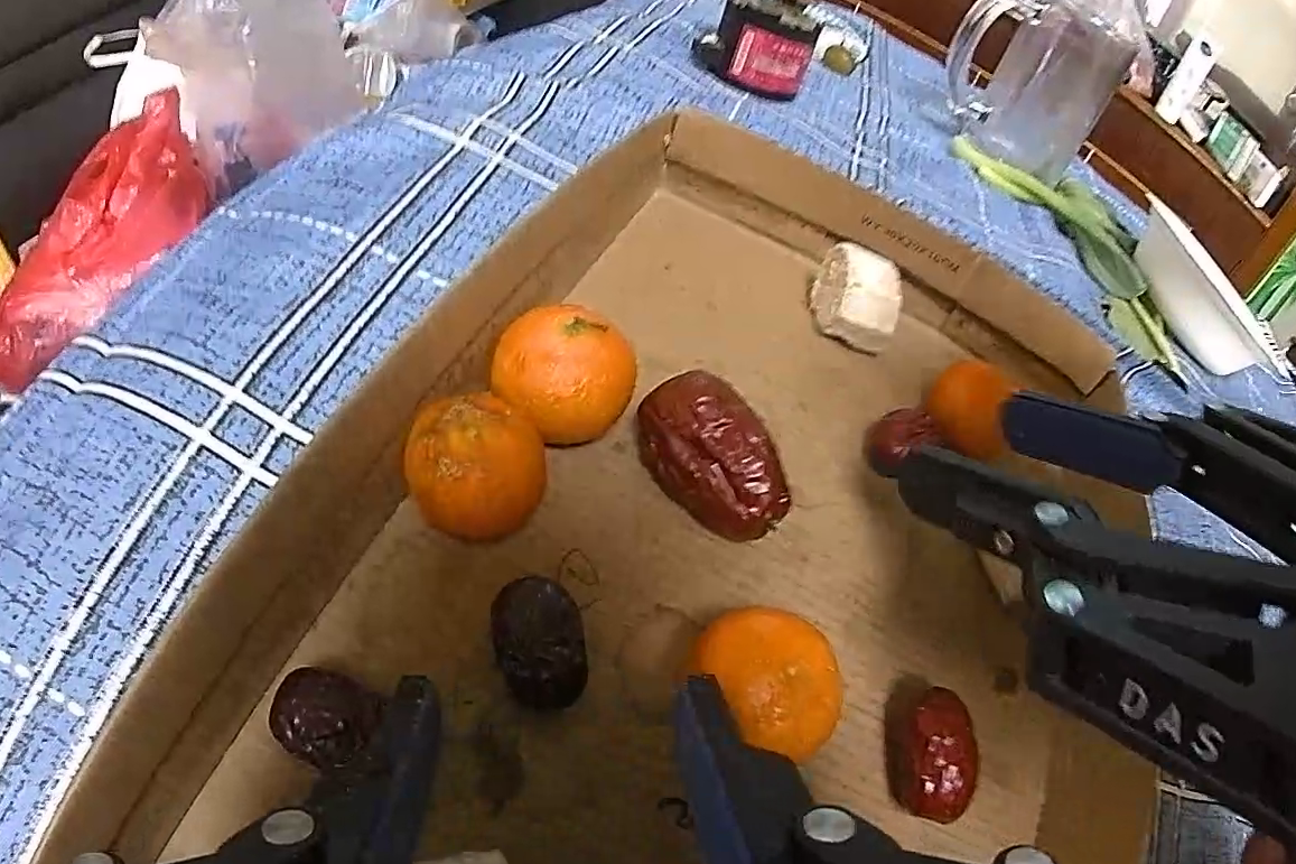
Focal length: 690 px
Question: Need the dark brown wrinkled date located at (708, 453)'s length. I need it in centimeters. Just the number.
Answer: 4.3

Question: need width of the dark brown wrinkled date located at (708, 453)
I need it in centimeters. Just the number.
Answer: 2.9

Question: For the cardboard tray and the dark brown wrinkled date located at (708, 453), whose distance to the camera is larger?
Answer: cardboard tray

